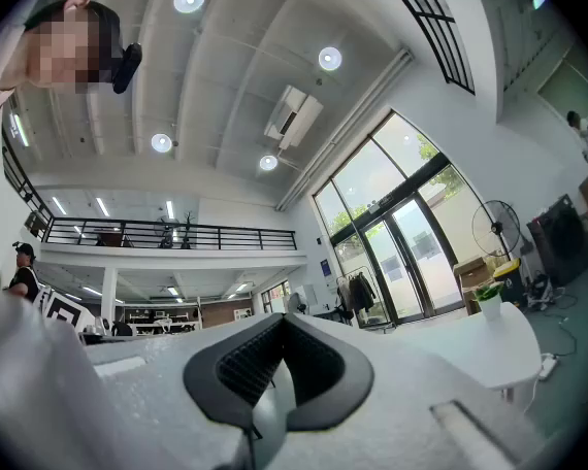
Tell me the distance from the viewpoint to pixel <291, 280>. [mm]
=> Looks like 5667 millimetres.
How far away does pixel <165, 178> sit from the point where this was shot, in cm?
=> About 410.6 centimetres.
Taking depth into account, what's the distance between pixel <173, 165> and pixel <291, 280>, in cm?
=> Looks like 598.2 centimetres.
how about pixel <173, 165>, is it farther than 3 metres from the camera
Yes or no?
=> Yes
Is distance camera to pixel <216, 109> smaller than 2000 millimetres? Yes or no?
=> No
